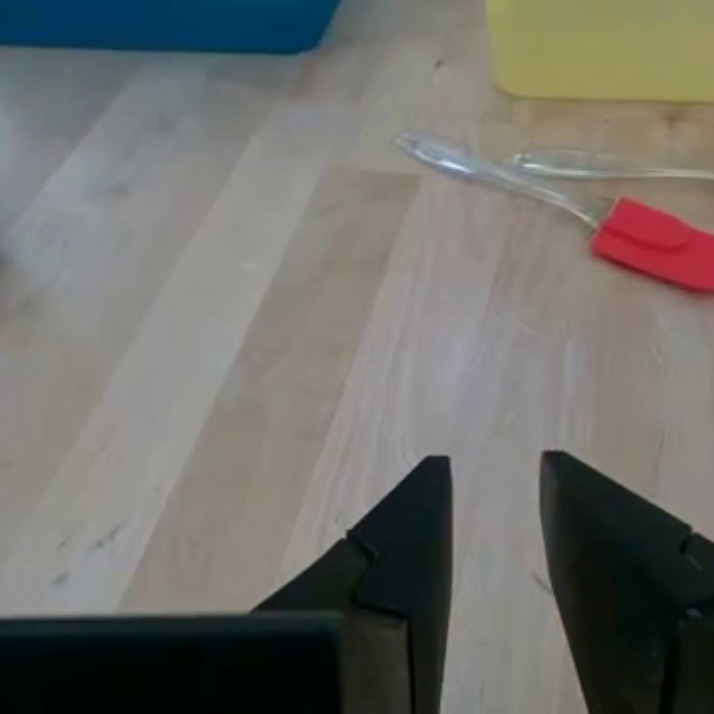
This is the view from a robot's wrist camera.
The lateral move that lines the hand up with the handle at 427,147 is 12 millimetres left.
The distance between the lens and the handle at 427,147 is 326 millimetres.
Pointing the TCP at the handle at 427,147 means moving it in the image up.
